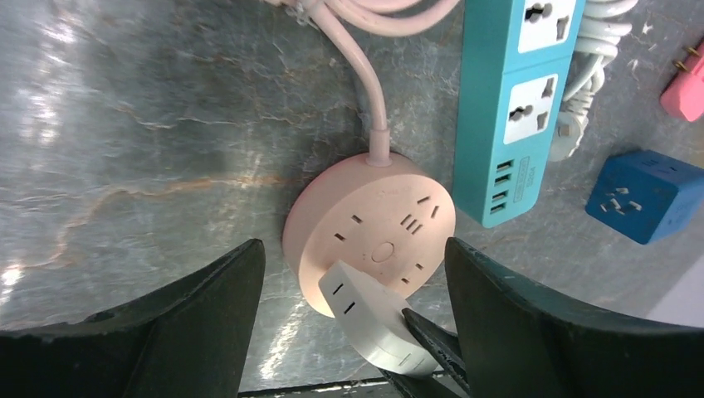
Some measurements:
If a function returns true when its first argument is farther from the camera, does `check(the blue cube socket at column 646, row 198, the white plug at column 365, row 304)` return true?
yes
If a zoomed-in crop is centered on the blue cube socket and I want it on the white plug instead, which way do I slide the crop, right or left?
left
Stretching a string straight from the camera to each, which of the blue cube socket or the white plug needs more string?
the blue cube socket
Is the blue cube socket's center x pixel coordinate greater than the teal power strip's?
yes
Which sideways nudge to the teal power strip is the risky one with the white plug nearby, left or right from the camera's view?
left
